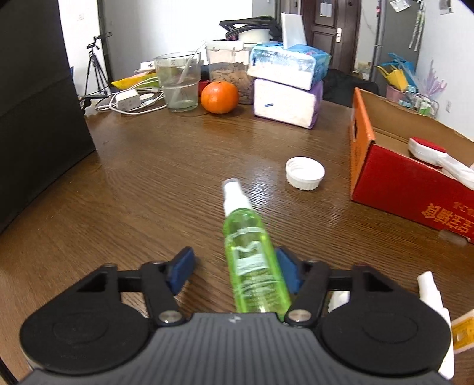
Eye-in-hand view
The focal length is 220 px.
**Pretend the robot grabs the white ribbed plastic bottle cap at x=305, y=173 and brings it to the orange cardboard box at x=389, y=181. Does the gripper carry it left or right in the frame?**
Right.

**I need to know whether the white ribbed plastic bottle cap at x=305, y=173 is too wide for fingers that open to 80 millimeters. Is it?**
No.

